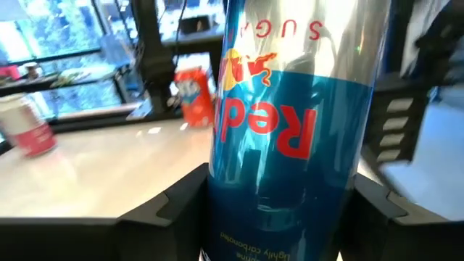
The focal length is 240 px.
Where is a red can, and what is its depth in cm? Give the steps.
Position in the image: (191, 79)
Opposite edges: (189, 68), (199, 126)
Size in pixels = √((199 − 189)² + (126 − 68)²) = 59 px
Physical size ≈ 11.8 cm
Distance from the camera = focal length × physical size ÷ size in pixels = 240 × 11.8 ÷ 59 = 48.0 cm
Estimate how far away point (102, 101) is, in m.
2.803
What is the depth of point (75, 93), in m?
2.902
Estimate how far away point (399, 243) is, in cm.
5.1
